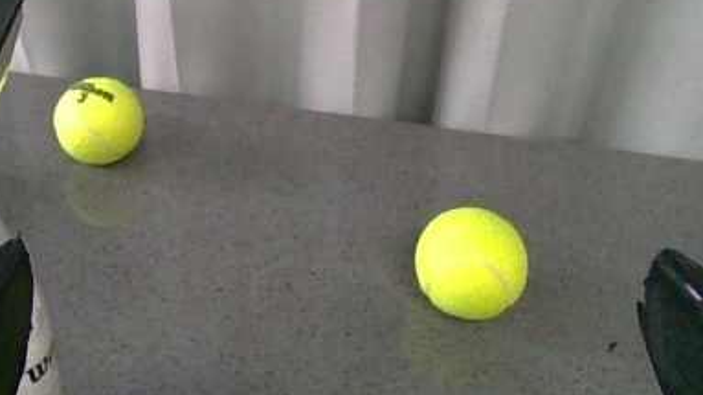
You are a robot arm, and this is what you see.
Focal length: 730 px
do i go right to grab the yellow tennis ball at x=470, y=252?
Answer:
Yes.
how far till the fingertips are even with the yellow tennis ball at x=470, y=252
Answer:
0.252m.
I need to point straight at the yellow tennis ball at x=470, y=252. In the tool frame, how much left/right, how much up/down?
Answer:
Right: 0.112m / down: 0.223m.
